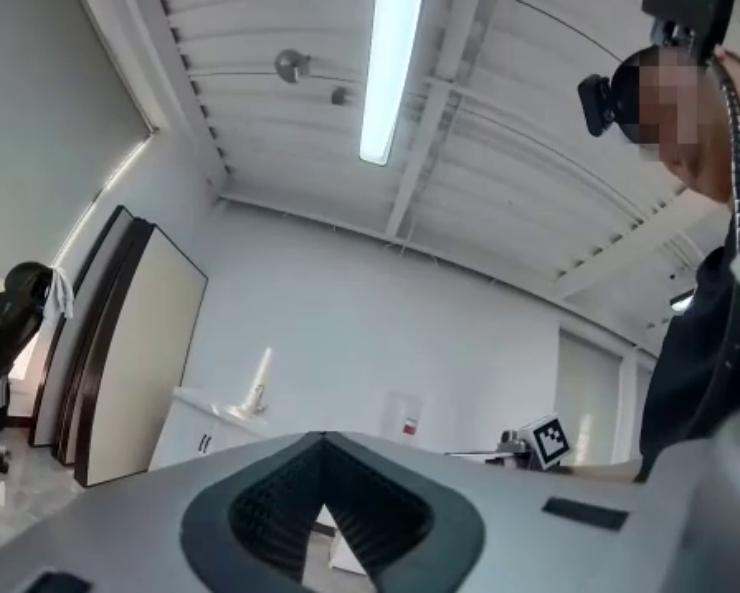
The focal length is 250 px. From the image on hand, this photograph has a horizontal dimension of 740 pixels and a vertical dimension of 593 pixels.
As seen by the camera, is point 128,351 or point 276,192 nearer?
point 128,351

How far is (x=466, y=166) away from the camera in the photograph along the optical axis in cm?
182.7

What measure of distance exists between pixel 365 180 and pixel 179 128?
181.5cm

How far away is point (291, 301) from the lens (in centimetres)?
231.4

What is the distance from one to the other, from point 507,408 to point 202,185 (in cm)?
395.8

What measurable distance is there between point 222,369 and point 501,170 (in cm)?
287.1

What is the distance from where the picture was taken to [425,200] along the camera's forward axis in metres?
2.272

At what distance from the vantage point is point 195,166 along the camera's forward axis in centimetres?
204.1

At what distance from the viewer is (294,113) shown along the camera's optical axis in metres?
1.701

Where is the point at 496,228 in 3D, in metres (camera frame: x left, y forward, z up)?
(-1.225, 2.323, 0.653)

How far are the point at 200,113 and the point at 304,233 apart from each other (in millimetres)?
1611

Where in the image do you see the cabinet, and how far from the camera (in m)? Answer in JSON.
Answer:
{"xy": [208, 425], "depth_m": 1.357}

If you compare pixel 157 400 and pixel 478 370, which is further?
pixel 478 370

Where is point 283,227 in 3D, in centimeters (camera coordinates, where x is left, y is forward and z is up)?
(94.8, 262.6, 79.1)

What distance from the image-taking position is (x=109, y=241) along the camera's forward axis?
1.208m

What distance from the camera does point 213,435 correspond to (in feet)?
4.394

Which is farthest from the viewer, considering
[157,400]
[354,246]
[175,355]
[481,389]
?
[354,246]

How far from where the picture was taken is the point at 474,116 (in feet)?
4.777
